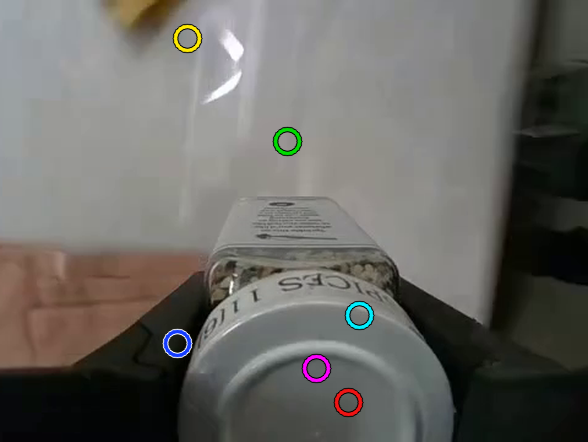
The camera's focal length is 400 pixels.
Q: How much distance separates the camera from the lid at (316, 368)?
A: 6.3 centimetres
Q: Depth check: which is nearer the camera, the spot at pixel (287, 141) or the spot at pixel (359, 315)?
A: The spot at pixel (359, 315)
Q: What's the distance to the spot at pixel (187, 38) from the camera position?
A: 26.4 centimetres
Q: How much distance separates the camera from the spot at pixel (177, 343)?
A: 6.6 centimetres
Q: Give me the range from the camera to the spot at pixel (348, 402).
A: 6.5 centimetres
